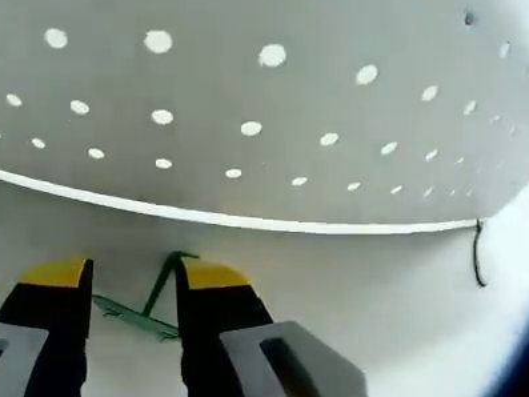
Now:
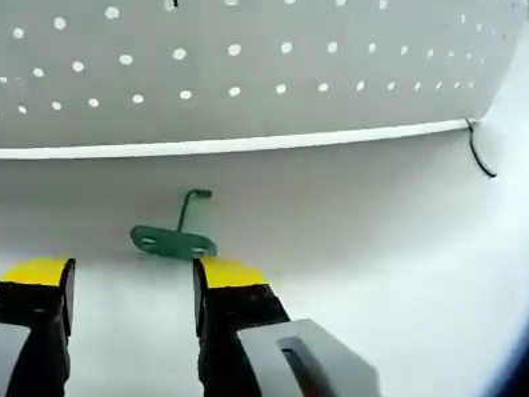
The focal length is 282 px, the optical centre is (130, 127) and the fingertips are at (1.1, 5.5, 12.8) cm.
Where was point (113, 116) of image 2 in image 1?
[99, 163]
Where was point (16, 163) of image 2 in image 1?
out of view
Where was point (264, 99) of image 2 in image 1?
[267, 182]
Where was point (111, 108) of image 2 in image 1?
[100, 156]
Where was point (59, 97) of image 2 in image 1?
[43, 134]
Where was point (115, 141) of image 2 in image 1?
[93, 189]
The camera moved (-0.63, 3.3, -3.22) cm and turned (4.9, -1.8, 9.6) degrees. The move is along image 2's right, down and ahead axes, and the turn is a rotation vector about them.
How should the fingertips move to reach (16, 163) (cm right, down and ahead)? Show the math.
Same point in image 1: out of view, so can't triangulate
Depth by eye ≈ 21.1 cm
Right of the camera ≈ -9.1 cm
Down from the camera ≈ 2.8 cm
From the fingertips = (right, down, depth) - fingertips = (-9.1, 2.8, 21.1) - (1.1, 5.5, 12.8) = (-10.2, -2.7, 8.3) cm
Between the fingers? no
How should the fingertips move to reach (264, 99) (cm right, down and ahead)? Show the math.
Same point in image 1: (267, 182)
Lens distortion: significant, but it mostly cancels in the depth
With the camera's turn undone = (267, 182) rotated by (-4.9, 1.8, -9.6) degrees = (290, 183)
Parallax in y = 183 - 99 = 84 px
Pixels from centre = 183 - 127 = 56 px
Depth = (focal length × move down - pixels from centre × move ahead) / parallax = (282 × 3.3 - 56 × (-3.22)) / 84 = (930.6 - (-180.32)) / 84 = 1110.92 / 84 = 13.2 cm
Right of the camera ≈ 6.8 cm
Down from the camera ≈ -1.5 cm
From the fingertips = (right, down, depth) - fingertips = (6.8, -1.5, 13.2) - (1.1, 5.5, 12.8) = (5.7, -7.0, 0.4) cm
Between the fingers? no
